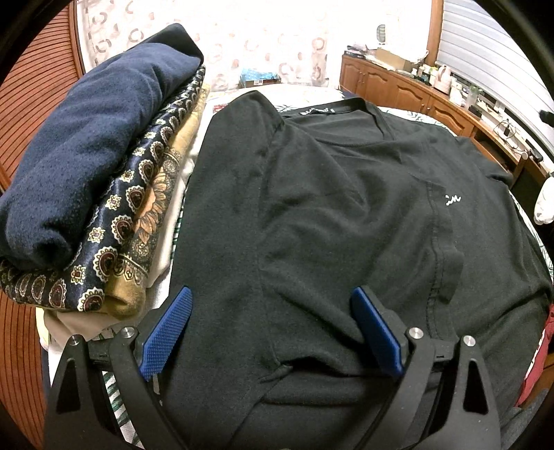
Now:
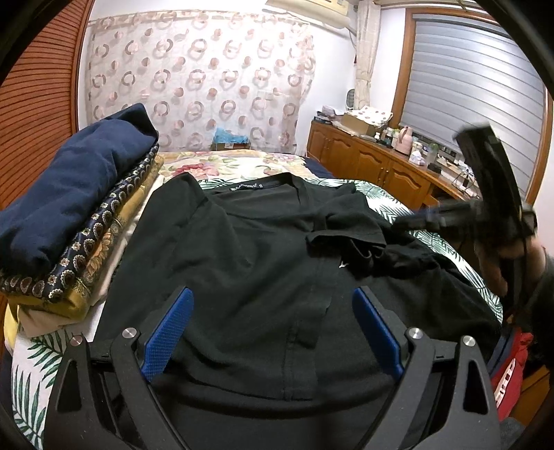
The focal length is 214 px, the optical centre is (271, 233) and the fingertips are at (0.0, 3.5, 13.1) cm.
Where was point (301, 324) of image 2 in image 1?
[443, 276]
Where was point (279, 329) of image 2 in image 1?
[422, 284]
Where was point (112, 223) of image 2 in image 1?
[164, 160]
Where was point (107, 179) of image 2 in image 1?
[150, 100]
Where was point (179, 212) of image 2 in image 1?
[256, 137]
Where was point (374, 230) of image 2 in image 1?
[467, 163]
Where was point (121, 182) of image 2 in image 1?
[168, 107]
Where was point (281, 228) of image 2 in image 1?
[378, 158]
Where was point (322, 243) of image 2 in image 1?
[426, 177]
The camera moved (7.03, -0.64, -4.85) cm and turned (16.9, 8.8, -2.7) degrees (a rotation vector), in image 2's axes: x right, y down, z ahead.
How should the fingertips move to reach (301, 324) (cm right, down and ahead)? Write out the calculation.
Same point in image 1: (443, 276)
Lens distortion: too large to triangulate
Estimated depth: about 16.3 cm
Right of the camera: about 2.5 cm
Down from the camera: about 7.5 cm
From the fingertips = (right, down, depth) - fingertips = (2.5, 7.5, 16.3) - (0.0, 3.5, 13.1) = (2.5, 4.0, 3.2) cm
If I closed now, would that point be between the fingertips? no
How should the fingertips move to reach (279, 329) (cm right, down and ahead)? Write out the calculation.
Same point in image 1: (422, 284)
Lens distortion: too large to triangulate
Estimated depth: about 15.8 cm
Right of the camera: about 0.7 cm
Down from the camera: about 7.6 cm
From the fingertips = (right, down, depth) - fingertips = (0.7, 7.6, 15.8) - (0.0, 3.5, 13.1) = (0.7, 4.1, 2.7) cm
If I closed now, would that point be between the fingertips? no
